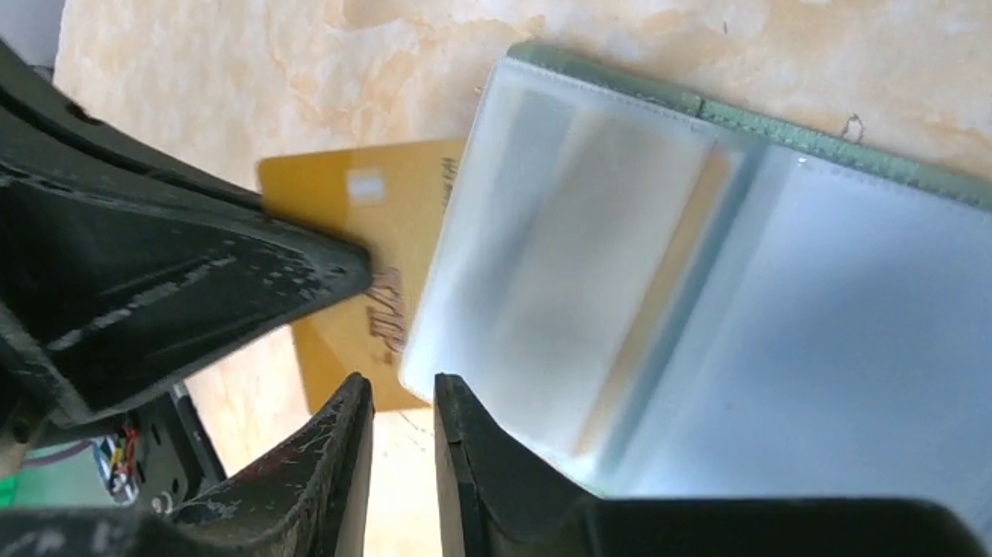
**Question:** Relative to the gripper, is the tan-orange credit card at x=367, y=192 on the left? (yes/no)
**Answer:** Yes.

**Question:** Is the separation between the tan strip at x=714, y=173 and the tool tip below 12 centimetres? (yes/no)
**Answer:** Yes.

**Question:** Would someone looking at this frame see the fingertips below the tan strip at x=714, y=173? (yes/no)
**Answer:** Yes.

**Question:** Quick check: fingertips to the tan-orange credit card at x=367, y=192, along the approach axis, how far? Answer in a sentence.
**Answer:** Ignoring sideways offset, the tan-orange credit card at x=367, y=192 is ahead of the fingertips along the gripper's pointing direction by 1.8 inches.

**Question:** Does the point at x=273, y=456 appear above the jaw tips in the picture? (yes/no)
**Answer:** No.

